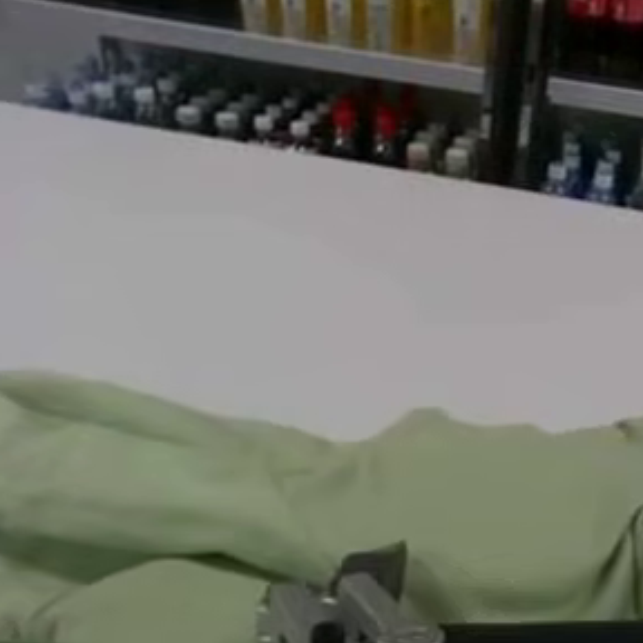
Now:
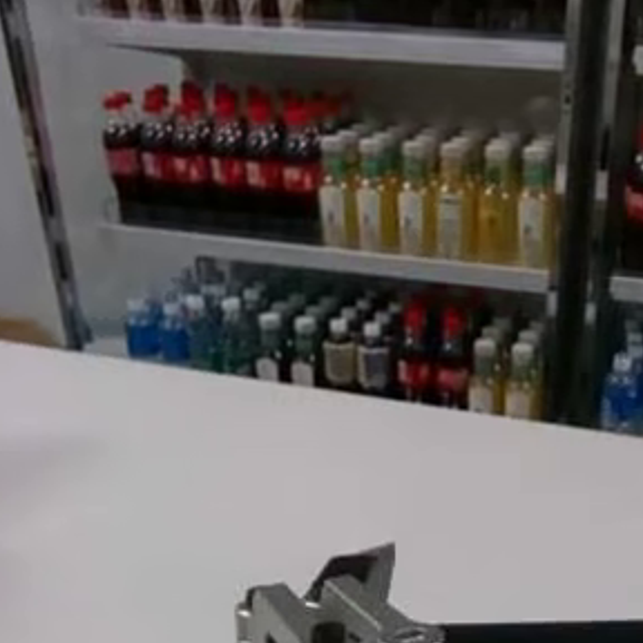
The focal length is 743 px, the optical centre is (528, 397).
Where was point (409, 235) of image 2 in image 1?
[337, 22]
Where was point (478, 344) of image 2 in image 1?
[412, 148]
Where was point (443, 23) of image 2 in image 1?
out of view
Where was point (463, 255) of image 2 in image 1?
[394, 47]
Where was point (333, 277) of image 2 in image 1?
[255, 71]
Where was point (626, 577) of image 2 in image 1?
[540, 304]
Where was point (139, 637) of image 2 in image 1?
[72, 333]
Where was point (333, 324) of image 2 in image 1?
[258, 121]
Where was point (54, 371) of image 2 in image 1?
out of view
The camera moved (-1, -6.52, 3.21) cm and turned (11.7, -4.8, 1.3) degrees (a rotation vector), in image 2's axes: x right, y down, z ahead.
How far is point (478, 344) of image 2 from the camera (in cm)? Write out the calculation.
Match in image 1: (412, 148)
Lens distortion: small
Without the rotation = (412, 148) rotated by (-11.7, 4.8, -1.3) degrees = (475, 311)
Disparity in y = 311 - 344 = -33 px
Pixels from centre = 311 - 397 = -86 px
Depth = (focal length × move down - pixels from centre × move ahead) / disparity = (743 × (-6.52) - (-86) × 3.21) / (-33) = (-4844.36 - (-276.06)) / (-33) = -4568.3 / (-33) = 138.4 cm
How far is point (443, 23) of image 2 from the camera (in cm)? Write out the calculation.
Match in image 1: out of view, so can't triangulate
Depth by eye ≈ 121.8 cm
